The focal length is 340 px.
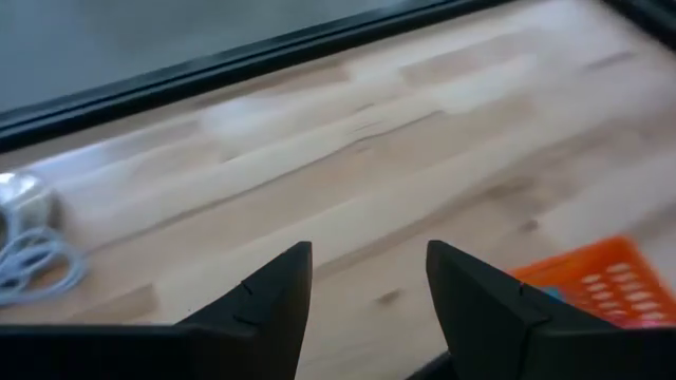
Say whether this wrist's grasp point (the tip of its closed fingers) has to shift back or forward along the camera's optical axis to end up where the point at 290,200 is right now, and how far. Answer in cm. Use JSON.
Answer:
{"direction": "forward", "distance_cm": 20.1}

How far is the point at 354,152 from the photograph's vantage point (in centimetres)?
33.9

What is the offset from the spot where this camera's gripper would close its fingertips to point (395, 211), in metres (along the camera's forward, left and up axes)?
(0.199, -0.039, 0.002)

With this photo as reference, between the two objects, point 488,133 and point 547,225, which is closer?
point 547,225

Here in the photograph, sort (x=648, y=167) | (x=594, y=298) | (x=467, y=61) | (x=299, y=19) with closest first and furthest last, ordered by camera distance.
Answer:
(x=594, y=298), (x=648, y=167), (x=467, y=61), (x=299, y=19)

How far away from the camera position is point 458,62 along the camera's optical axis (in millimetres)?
408

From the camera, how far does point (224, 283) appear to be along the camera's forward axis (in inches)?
10.71

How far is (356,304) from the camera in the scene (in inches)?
10.54

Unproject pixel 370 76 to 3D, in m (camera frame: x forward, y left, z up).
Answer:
(0.392, -0.034, 0.134)

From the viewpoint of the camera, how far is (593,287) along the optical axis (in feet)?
0.871

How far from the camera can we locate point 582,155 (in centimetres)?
34.7

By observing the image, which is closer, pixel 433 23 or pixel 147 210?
pixel 147 210

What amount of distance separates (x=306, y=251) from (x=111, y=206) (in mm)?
283

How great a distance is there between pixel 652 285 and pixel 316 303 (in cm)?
23.3

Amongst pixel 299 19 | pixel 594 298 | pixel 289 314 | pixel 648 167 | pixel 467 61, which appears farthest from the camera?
pixel 299 19

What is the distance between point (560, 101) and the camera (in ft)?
1.259

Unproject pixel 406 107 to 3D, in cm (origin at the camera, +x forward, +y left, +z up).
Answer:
(37.1, -7.1, 9.4)

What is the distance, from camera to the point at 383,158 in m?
0.336

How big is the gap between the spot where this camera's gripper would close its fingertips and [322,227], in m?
0.191

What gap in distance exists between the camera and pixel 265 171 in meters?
0.324

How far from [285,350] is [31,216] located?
0.312 meters

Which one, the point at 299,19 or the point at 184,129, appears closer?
the point at 184,129

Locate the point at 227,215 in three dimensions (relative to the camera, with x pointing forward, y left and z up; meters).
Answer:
(0.301, 0.099, -0.020)

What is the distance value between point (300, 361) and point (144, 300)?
13.0 centimetres

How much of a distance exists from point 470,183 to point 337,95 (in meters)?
0.168

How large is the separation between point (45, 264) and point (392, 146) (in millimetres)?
309

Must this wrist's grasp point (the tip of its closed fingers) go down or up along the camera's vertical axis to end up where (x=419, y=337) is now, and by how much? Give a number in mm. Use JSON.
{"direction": "down", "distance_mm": 90}
